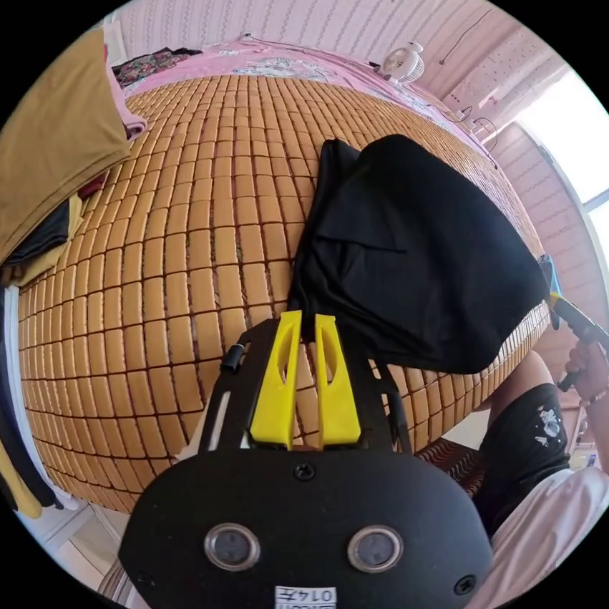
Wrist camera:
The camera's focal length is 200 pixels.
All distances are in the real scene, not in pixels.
Measured point to point, point (168, 272) and point (249, 285) are seventy-one millimetres apart.
The camera is separated from point (163, 365) by one hundred twenty-eight millimetres.
The z-distance from the camera to point (230, 140) is one hundred ninety-nine millimetres.
Of point (168, 272) and point (192, 160), the more distant from the viewpoint is point (192, 160).
For point (249, 285) versus point (197, 385), the deeper object is point (249, 285).
